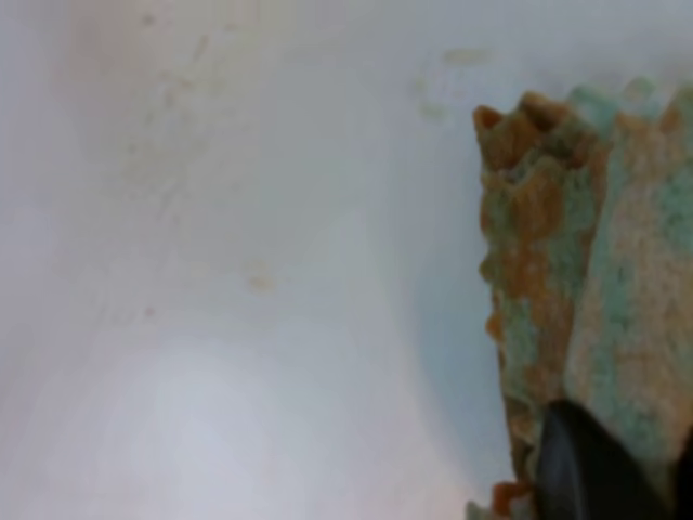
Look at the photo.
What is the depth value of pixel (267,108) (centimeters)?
Its depth is about 17.4 cm.
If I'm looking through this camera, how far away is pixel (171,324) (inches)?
Its depth is about 7.2 in.
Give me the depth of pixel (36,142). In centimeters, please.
21.3 cm, roughly.
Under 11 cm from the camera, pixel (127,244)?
no
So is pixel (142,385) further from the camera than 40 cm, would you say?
no
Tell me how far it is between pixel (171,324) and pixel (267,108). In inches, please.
They're about 2.5 in apart.
